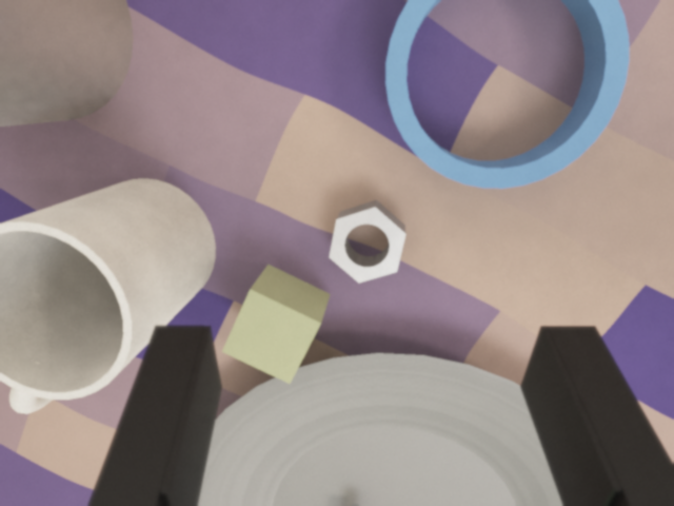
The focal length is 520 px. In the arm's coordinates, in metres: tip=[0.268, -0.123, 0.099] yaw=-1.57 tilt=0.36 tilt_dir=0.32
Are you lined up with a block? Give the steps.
Block: pixel (277, 324)
Where the gripper would land: (384, 223)
Gap right in the image ≈ -0.046 m
Gap up in the image ≈ -0.044 m
Image right, in the arm's axes = (cos(yaw), sin(yaw)) = (cos(-1.57), sin(-1.57)) = (0.001, -1.000)
Image up, in the arm's axes = (-sin(yaw), cos(yaw)) = (1.000, 0.001)
Move = gap right · image right + gap up · image up = -0.046 · (0.001, -1.000) + (-0.044) · (1.000, 0.001) = (-0.044, 0.046) m
Goal = tip + move = (0.268, -0.123) + (-0.044, 0.046) = (0.224, -0.077) m
Distance to move = √((-0.044)² + 0.046²) = 0.064 m
Lined up (within 0.02 m)? 0.064 ≥ 0.02, so no
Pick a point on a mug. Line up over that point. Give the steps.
Mug: pixel (77, 300)
Where the gripper would land: (384, 223)
Gap right in the image ≈ -0.143 m
Gap up in the image ≈ -0.039 m
Image right, in the arm's axes = (cos(yaw), sin(yaw)) = (cos(-1.57), sin(-1.57)) = (0.001, -1.000)
Image up, in the arm's axes = (-sin(yaw), cos(yaw)) = (1.000, 0.001)
Move = gap right · image right + gap up · image up = -0.143 · (0.001, -1.000) + (-0.039) · (1.000, 0.001) = (-0.039, 0.143) m
Goal = tip + move = (0.268, -0.123) + (-0.039, 0.143) = (0.229, 0.020) m
Distance to move = √((-0.039)² + 0.143²) = 0.148 m
Lined up before the move (within 0.02 m)? 0.148 ≥ 0.02, so no
